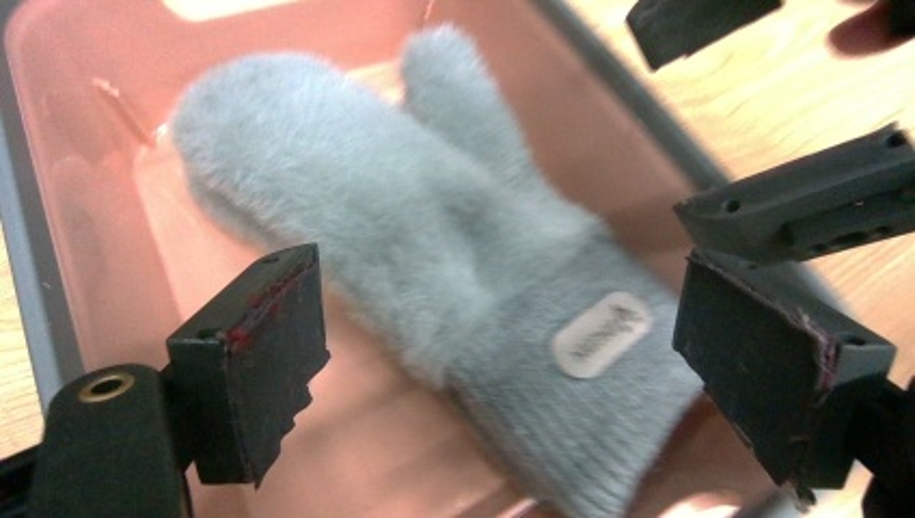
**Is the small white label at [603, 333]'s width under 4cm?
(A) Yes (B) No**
(A) Yes

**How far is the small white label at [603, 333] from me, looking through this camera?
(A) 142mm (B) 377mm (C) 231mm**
(A) 142mm

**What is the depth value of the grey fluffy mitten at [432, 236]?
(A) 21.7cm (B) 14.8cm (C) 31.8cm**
(B) 14.8cm

